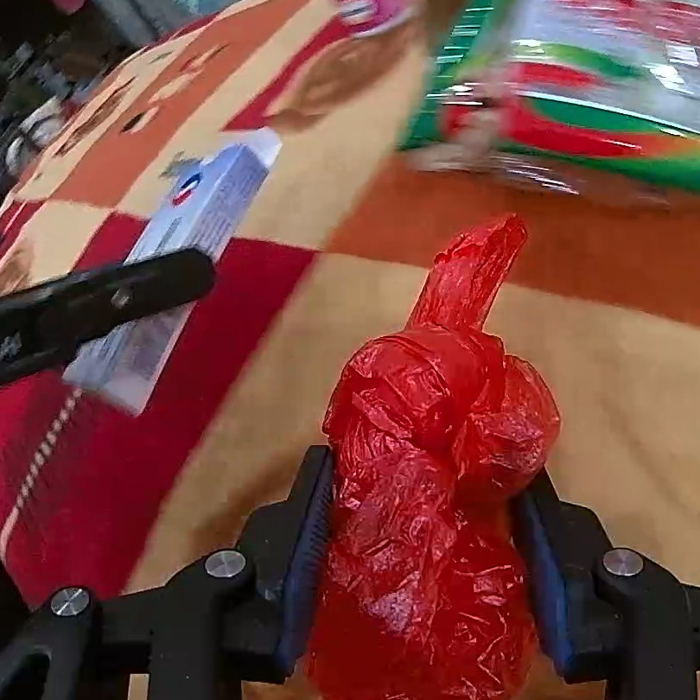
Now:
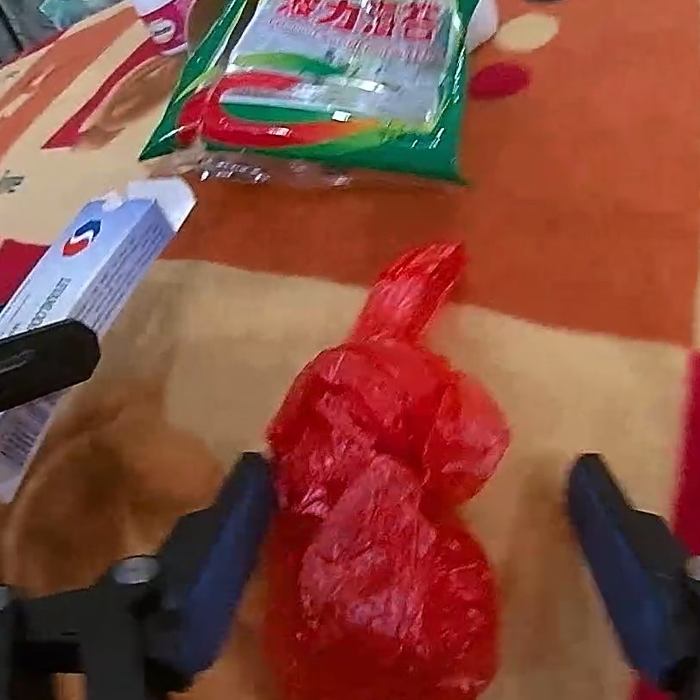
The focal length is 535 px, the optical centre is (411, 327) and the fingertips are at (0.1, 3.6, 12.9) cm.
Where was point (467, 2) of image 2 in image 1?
out of view
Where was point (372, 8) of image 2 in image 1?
[655, 5]
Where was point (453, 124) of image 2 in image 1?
out of view
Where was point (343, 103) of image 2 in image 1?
[651, 112]
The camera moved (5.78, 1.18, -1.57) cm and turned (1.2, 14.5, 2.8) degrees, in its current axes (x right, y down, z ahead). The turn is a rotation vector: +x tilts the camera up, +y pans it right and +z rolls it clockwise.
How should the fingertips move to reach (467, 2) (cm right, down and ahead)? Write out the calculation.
In image 1: out of view, so can't triangulate
Depth ~ 17.6 cm
Right of the camera ~ 2.1 cm
Down from the camera ~ -12.4 cm
Offset = (right, down, depth) - fingertips = (2.1, -12.4, 17.6) - (0.1, 3.6, 12.9) = (2.0, -16.0, 4.7) cm
Is that point where the fingertips would close? no
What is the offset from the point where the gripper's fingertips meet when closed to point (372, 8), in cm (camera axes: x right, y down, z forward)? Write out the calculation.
In image 1: (655, 5)
Lens distortion: too large to triangulate
Depth ~ 18.2 cm
Right of the camera ~ -1.6 cm
Down from the camera ~ -12.5 cm
Offset = (right, down, depth) - fingertips = (-1.6, -12.5, 18.2) - (0.1, 3.6, 12.9) = (-1.7, -16.1, 5.3) cm
Is that point where the fingertips would close? no
